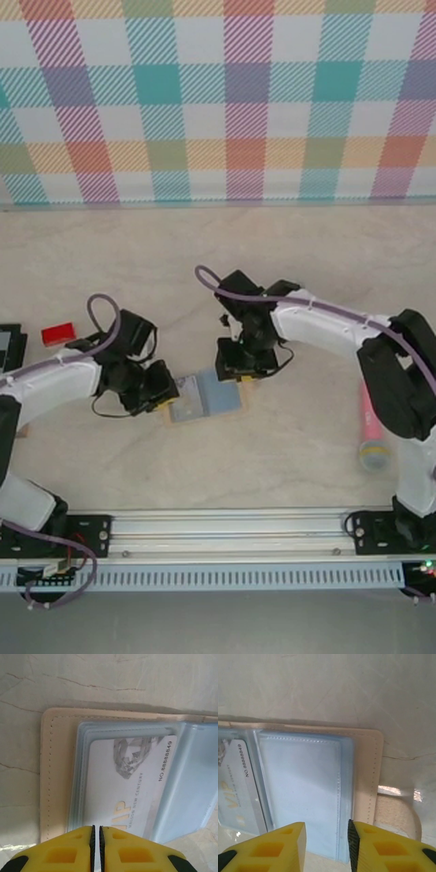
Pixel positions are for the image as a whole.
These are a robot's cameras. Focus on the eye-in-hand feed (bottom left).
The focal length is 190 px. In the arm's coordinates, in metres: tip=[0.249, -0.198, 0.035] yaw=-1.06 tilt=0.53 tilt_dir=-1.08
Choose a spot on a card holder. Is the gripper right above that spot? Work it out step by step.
Card holder: pixel (53, 773)
Going straight down, the gripper lands at: (85, 819)
Gap right in the picture ≈ -0.013 m
Gap up in the picture ≈ 0.030 m
Picture right, in the arm's axes = (cos(yaw), sin(yaw)) = (cos(-1.06), sin(-1.06)) = (0.489, -0.872)
Picture up, in the arm's axes = (-sin(yaw), cos(yaw)) = (0.872, 0.489)
Move = gap right × picture right + gap up × picture up = -0.013 × (0.489, -0.872) + 0.030 × (0.872, 0.489) = (0.020, 0.026) m
Goal = tip + move = (0.249, -0.198) + (0.020, 0.026) = (0.269, -0.172) m
Distance to move = √(0.020² + 0.026²) = 0.033 m
Lined up (within 0.02 m)? 0.033 ≥ 0.02, so no
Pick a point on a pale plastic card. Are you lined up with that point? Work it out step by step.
Pale plastic card: pixel (128, 783)
Going straight down, the gripper lands at: (85, 819)
Gap right in the picture ≈ 0.027 m
Gap up in the picture ≈ 0.016 m
Picture right, in the arm's axes = (cos(yaw), sin(yaw)) = (cos(-1.06), sin(-1.06)) = (0.489, -0.872)
Picture up, in the arm's axes = (-sin(yaw), cos(yaw)) = (0.872, 0.489)
Move = gap right × picture right + gap up × picture up = 0.027 × (0.489, -0.872) + 0.016 × (0.872, 0.489) = (0.027, -0.016) m
Goal = tip + move = (0.249, -0.198) + (0.027, -0.016) = (0.276, -0.214) m
Distance to move = √(0.027² + (-0.016)²) = 0.031 m
Lined up (within 0.02 m)? 0.031 ≥ 0.02, so no
